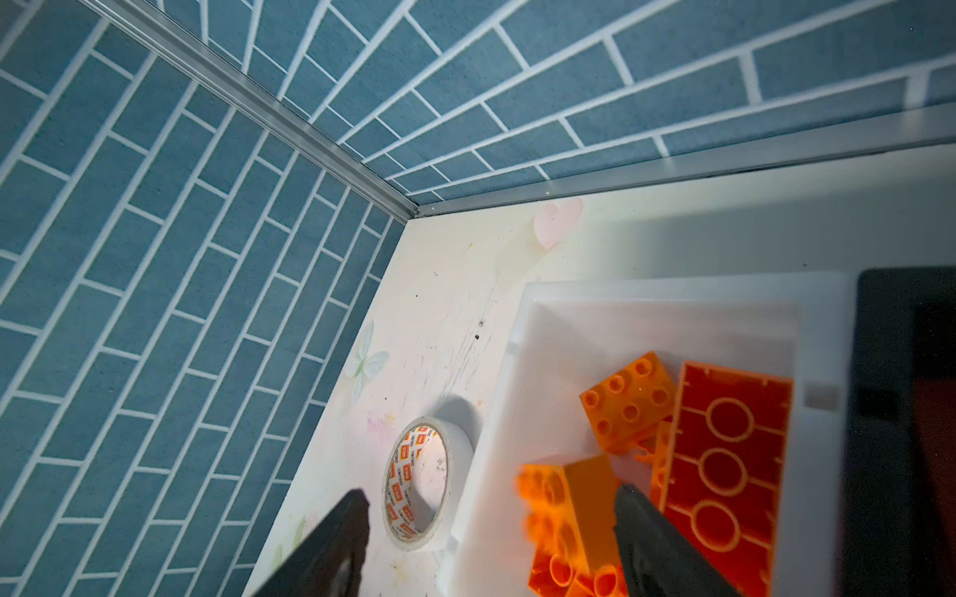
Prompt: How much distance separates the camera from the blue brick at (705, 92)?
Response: ~210 millimeters

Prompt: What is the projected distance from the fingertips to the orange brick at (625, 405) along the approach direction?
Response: ~74 millimeters

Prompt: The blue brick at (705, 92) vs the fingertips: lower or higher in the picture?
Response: higher

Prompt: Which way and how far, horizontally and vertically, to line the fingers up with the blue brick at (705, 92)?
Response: 137 millimeters right, then 108 millimeters up

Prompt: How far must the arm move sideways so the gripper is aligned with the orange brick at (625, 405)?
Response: 74 millimeters right

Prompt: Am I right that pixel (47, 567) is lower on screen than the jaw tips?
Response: yes

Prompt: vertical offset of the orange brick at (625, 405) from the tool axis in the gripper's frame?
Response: 32 millimeters down

